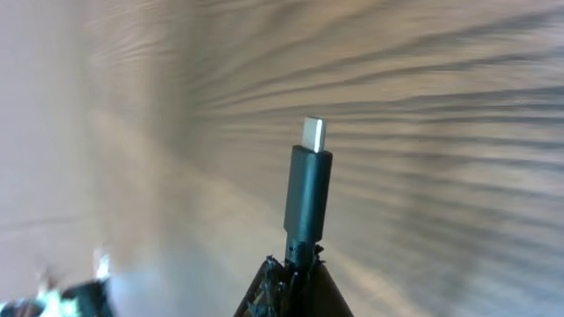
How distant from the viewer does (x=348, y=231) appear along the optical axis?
0.587 ft

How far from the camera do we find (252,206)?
0.826ft

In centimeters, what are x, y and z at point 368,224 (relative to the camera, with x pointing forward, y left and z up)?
(16.8, -3.9, -3.0)

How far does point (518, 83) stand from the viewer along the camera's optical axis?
0.109 metres

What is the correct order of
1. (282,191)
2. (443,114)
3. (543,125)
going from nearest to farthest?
(543,125) < (443,114) < (282,191)

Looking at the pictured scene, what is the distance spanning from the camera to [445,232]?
0.136 metres

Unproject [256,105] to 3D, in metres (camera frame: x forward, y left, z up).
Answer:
(0.232, 0.015, 0.033)

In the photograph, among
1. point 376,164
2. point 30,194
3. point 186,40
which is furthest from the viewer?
point 30,194

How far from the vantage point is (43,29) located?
700 mm

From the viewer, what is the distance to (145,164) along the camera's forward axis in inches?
17.81

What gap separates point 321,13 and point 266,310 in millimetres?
145

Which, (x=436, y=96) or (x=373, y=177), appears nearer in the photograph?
(x=436, y=96)

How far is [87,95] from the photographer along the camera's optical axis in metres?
0.720

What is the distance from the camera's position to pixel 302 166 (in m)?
0.089

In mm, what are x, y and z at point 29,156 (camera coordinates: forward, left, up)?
(713, 461, 5)

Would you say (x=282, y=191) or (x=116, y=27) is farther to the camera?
(x=116, y=27)

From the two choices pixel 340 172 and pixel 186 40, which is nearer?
pixel 340 172

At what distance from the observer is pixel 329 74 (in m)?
0.176

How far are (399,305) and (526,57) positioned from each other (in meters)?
0.109

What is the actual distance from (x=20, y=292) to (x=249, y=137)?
71.4 centimetres

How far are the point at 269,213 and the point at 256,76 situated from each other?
0.084 metres

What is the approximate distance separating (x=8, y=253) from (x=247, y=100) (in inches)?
27.43

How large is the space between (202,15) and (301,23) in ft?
0.393
